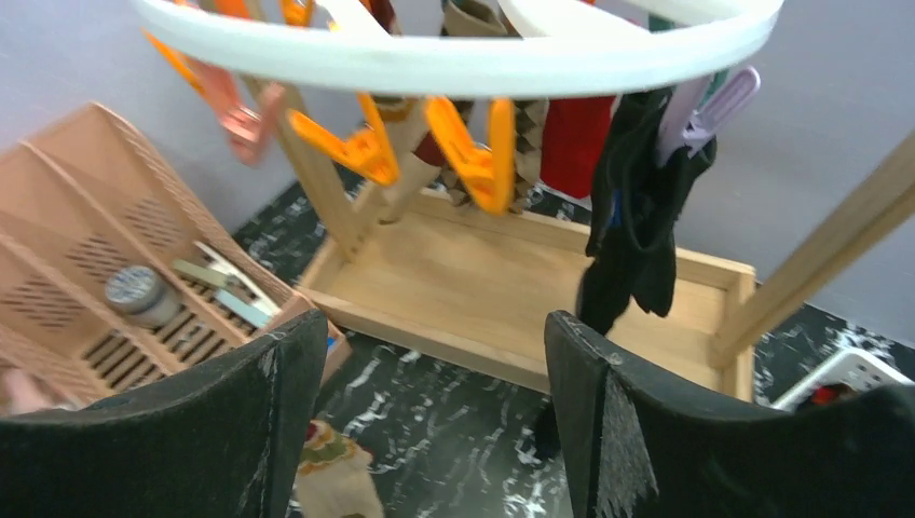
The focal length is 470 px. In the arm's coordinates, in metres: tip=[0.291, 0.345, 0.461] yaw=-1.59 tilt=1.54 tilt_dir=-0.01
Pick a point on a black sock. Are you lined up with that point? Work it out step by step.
Black sock: at (637, 216)
Going straight down, the gripper lands: below the image
Gap right in the image ≈ 0.113 m
Gap up in the image ≈ 0.122 m
Image right, in the arm's axes = (cos(yaw), sin(yaw)) = (cos(-1.59), sin(-1.59)) = (-0.019, -1.000)
Image up, in the arm's axes = (-sin(yaw), cos(yaw)) = (1.000, -0.019)
Move = gap right · image right + gap up · image up = 0.113 · (-0.019, -1.000) + 0.122 · (1.000, -0.019) = (0.120, -0.115) m
New position = tip + move = (0.291, 0.345) + (0.120, -0.115) = (0.411, 0.230) m
Distance to move = √(0.120² + (-0.115)²) = 0.166 m
Lined up (within 0.02 m)? 0.166 ≥ 0.02, so no
